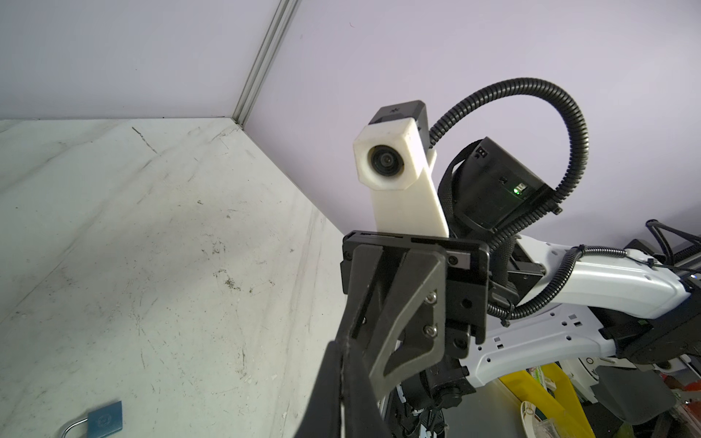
The scene depth at the surface at (548, 32) is 49 cm.
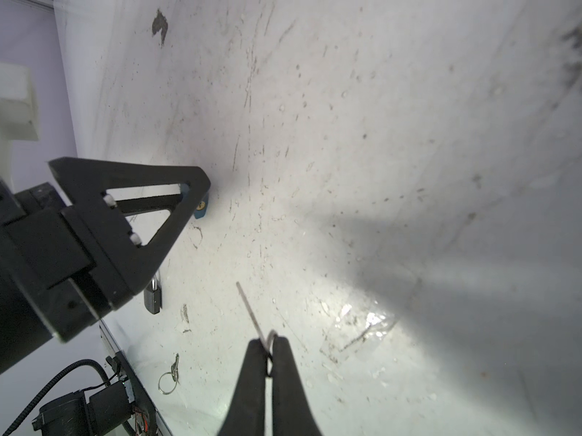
The scene depth at the surface at (452, 208) is 9 cm.
